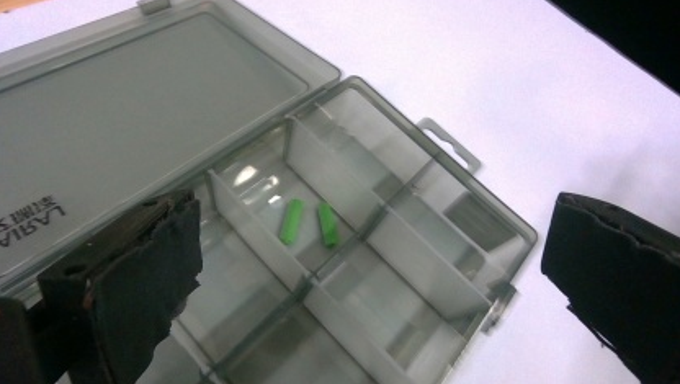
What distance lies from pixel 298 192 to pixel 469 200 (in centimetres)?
9.4

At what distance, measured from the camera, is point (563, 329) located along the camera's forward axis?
0.200 metres

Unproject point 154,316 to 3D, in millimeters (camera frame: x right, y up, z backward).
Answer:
(-36, -24, -69)

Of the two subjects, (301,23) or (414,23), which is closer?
(301,23)

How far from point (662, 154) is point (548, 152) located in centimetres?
11.4

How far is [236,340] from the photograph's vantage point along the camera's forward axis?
16.1 cm

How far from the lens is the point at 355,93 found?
0.203 meters

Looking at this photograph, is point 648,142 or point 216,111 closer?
point 216,111

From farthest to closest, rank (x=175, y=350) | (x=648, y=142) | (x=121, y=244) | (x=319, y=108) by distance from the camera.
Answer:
(x=648, y=142), (x=319, y=108), (x=175, y=350), (x=121, y=244)

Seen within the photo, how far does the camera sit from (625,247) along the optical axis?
6.7 centimetres

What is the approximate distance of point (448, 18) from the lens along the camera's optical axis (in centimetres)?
31.1

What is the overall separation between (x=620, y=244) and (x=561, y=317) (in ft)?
0.545

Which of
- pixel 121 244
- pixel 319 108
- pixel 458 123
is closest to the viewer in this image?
pixel 121 244

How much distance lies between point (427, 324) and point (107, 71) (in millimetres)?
232

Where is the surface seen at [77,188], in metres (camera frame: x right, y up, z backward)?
(-0.126, 0.002, -0.168)

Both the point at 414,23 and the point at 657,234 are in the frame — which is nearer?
the point at 657,234

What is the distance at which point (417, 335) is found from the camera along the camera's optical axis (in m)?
0.180

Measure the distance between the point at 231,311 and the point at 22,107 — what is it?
0.156 m

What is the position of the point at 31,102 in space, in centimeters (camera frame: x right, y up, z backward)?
(-16.6, 4.8, -18.8)

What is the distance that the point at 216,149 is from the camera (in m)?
0.196

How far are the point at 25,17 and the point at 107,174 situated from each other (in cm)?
13.3

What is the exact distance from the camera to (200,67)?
22.3 cm

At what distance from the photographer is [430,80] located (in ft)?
0.887
